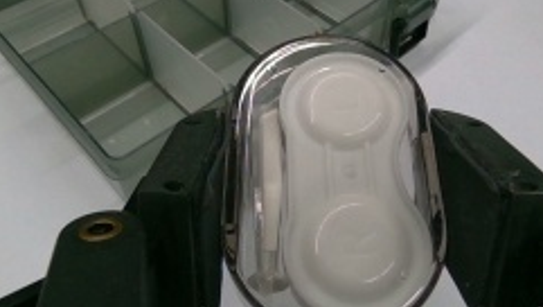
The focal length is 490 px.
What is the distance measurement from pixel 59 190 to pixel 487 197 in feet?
0.57

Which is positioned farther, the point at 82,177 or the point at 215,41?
the point at 215,41

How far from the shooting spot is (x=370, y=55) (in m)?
0.09

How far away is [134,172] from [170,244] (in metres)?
0.10

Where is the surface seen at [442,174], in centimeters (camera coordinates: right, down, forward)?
(3.2, 0.4, 9.1)

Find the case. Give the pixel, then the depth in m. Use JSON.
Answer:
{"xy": [330, 195], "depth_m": 0.081}

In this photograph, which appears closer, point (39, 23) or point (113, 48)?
point (113, 48)

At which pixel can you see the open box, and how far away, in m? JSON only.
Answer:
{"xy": [158, 3], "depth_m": 0.216}

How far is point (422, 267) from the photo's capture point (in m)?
0.08

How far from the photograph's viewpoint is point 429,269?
0.253ft

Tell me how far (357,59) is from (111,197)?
0.14 meters

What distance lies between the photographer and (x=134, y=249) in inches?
2.69

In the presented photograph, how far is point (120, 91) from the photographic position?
0.761ft

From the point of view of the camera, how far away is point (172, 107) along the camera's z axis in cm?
22.7

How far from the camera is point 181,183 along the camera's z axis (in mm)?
77

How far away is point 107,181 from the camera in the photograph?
20.5 cm

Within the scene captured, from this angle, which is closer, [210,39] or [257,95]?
[257,95]

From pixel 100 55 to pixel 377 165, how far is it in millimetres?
163

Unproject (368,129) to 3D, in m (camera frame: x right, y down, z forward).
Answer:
(0.017, -0.004, 0.085)
